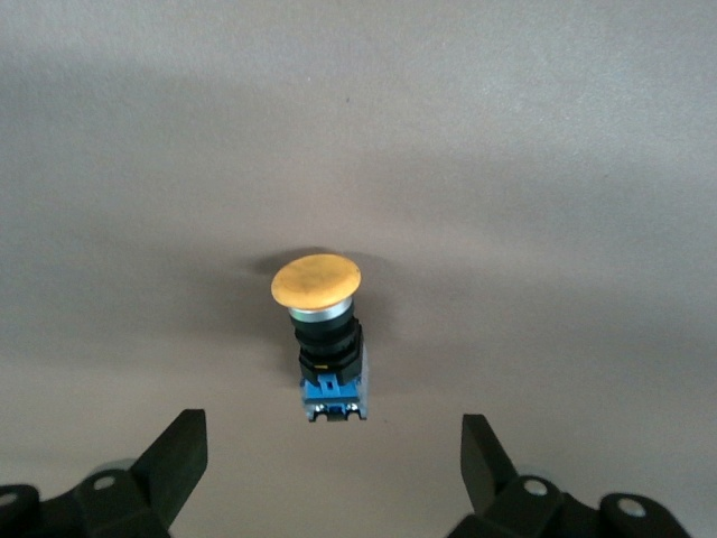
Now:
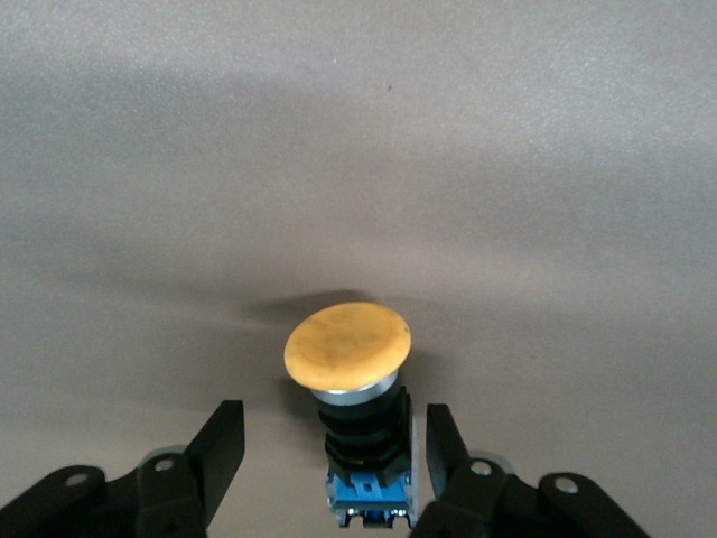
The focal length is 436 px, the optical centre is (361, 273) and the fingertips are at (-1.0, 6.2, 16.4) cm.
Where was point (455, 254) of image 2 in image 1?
[395, 222]
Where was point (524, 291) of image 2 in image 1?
[445, 250]
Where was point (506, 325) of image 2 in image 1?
[432, 275]
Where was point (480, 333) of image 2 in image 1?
[413, 280]
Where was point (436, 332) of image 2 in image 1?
[380, 279]
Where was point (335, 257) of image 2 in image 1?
[307, 222]
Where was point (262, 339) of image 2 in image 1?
[250, 283]
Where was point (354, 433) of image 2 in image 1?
[321, 344]
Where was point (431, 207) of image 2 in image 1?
[378, 186]
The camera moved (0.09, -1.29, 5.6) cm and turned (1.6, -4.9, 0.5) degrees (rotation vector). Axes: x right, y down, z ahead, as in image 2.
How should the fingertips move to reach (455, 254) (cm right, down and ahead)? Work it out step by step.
Match in image 1: (395, 222)
Lens distortion: small
With the camera's turn undone = (395, 222) rotated by (-1.6, 4.9, -0.5) degrees = (432, 233)
Disparity in x = 432 - 455 = -23 px
Pixels from centre = 432 - 361 = 71 px
Depth = (focal length × move right - pixels from centre × move ahead) / disparity = (436 × 0.09 - 71 × 5.6) / (-23) = (39.24 - 397.6) / (-23) = -358.36 / (-23) = 15.6 cm
Right of the camera = (x - centre x) × depth / focal length = (455 - 361) × 15.6 / 436 = 3.4 cm
Down from the camera = (y - centre y) × depth / focal length = (254 - 273) × 15.6 / 436 = -0.7 cm
From the fingertips = (right, down, depth) - fingertips = (3.4, -0.7, 15.6) - (-1.0, 6.2, 16.4) = (4.4, -6.9, -0.8) cm
Between the fingers? no
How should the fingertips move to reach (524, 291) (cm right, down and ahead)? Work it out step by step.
Match in image 1: (445, 250)
Lens distortion: small
With the camera's turn undone = (445, 250) rotated by (-1.6, 4.9, -0.5) degrees = (484, 261)
Disparity in x = 484 - 524 = -40 px
Pixels from centre = 484 - 361 = 123 px
Depth = (focal length × move right - pixels from centre × move ahead) / disparity = (436 × 0.09 - 123 × 5.6) / (-40) = (39.24 - 688.8) / (-40) = -649.56 / (-40) = 16.2 cm
Right of the camera = (x - centre x) × depth / focal length = (524 - 361) × 16.2 / 436 = 6.1 cm
Down from the camera = (y - centre y) × depth / focal length = (291 - 273) × 16.2 / 436 = 0.7 cm
From the fingertips = (right, down, depth) - fingertips = (6.1, 0.7, 16.2) - (-1.0, 6.2, 16.4) = (7.1, -5.5, -0.2) cm
Between the fingers? no
